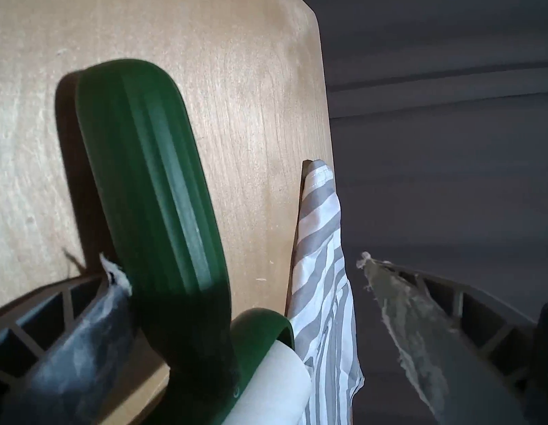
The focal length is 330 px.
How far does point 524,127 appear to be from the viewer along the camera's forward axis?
0.778 metres

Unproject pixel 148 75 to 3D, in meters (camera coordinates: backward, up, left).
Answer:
(-0.085, 0.037, 0.035)

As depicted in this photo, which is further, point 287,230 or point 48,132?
point 287,230

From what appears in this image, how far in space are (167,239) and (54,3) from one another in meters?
0.077

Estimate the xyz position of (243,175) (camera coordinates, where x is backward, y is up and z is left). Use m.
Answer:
(-0.189, 0.021, 0.018)

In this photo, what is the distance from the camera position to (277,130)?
0.773 ft

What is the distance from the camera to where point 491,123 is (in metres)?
0.805

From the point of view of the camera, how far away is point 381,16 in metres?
0.811

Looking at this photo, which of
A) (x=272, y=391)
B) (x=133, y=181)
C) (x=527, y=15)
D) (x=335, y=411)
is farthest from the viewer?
(x=527, y=15)

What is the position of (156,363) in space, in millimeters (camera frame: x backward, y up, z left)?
(-124, -58, 44)

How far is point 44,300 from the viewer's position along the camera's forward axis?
0.075 m

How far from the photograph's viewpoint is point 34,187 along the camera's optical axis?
81 mm

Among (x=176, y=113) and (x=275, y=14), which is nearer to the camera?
(x=176, y=113)

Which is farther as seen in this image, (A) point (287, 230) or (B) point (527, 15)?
(B) point (527, 15)

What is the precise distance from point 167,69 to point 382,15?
2.934ft

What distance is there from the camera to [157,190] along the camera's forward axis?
0.085m

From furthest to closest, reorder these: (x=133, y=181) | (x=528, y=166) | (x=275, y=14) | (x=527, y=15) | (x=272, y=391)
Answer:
(x=528, y=166), (x=527, y=15), (x=275, y=14), (x=272, y=391), (x=133, y=181)

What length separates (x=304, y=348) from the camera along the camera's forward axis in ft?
0.806

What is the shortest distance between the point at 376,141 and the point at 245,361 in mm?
902

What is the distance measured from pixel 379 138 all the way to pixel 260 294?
82.0 centimetres

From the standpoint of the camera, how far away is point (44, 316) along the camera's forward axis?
0.075m

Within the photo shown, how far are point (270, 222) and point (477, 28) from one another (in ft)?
2.852

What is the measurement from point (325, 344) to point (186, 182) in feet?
0.902
